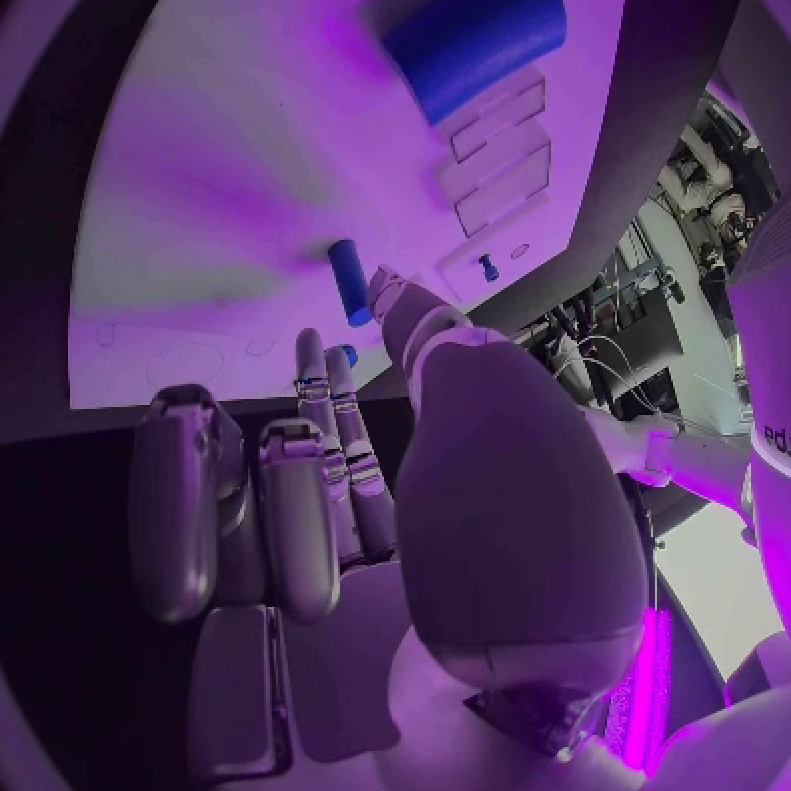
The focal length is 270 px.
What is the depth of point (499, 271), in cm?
28.2
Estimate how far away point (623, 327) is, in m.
1.24
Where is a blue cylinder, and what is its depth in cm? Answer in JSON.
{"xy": [343, 257], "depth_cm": 13.7}
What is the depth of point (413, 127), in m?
0.10
